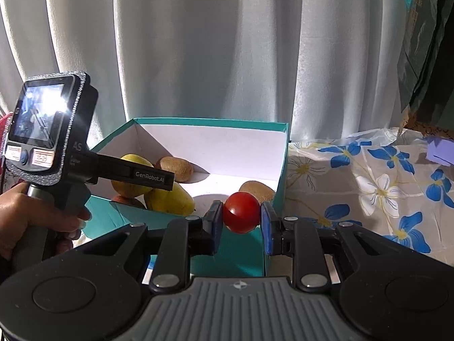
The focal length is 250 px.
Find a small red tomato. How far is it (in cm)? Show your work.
Pixel: (241, 207)
Endpoints: (241, 191), (241, 233)
Size in pixels = 233 - 191 = 42 px
Real size ≈ 2.3 cm
Distance = focal length * real size / size in pixels = 250 * 2.3 / 42 = 13.7 cm
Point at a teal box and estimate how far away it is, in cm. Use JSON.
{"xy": [228, 153], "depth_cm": 42.1}
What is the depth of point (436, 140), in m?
0.321
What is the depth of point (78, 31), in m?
0.370
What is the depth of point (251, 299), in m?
0.050
